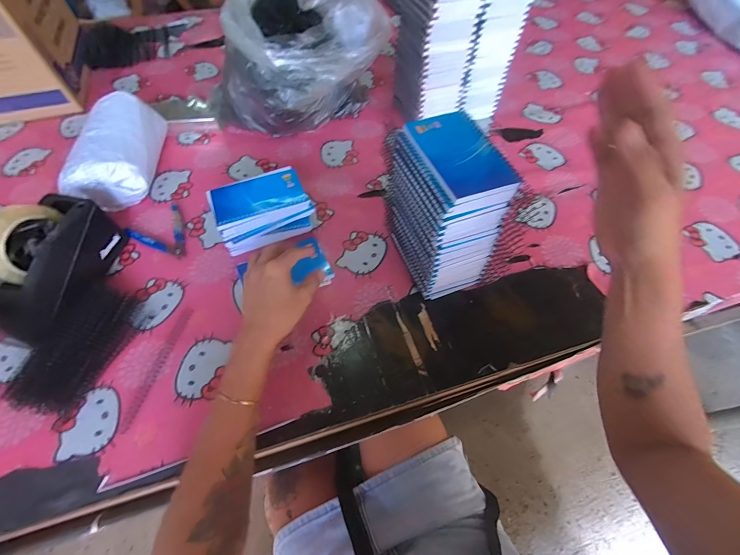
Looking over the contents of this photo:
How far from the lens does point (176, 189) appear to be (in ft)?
2.024

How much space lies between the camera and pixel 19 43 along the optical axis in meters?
0.622

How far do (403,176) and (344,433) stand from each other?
0.343 m

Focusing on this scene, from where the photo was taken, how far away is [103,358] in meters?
0.440

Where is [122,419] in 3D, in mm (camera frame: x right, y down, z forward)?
(-304, 175, 410)

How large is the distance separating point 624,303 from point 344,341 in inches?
12.60

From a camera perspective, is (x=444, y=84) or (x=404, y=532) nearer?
(x=404, y=532)

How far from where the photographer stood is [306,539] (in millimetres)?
477

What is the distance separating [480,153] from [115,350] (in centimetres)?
52.5

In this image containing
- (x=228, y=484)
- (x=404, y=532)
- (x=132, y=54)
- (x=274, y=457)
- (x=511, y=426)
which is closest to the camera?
(x=228, y=484)

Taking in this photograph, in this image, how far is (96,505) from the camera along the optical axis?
1.221 feet

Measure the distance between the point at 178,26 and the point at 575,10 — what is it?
47.63 inches

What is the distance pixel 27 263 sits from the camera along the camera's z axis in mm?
434

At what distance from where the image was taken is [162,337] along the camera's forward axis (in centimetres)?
46.6

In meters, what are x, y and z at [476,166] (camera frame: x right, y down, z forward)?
(0.113, -0.119, 0.357)

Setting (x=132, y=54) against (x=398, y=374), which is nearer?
(x=398, y=374)

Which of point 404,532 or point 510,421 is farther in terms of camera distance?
point 510,421

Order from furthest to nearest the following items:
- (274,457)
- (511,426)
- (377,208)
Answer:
(511,426) > (377,208) > (274,457)

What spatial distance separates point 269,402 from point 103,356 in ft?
0.772

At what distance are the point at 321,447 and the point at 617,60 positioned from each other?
1137 mm

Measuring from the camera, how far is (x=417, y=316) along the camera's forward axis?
19.06 inches

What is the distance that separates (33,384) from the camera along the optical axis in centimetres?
41.1

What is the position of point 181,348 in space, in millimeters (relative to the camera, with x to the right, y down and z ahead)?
(-259, 98, 458)
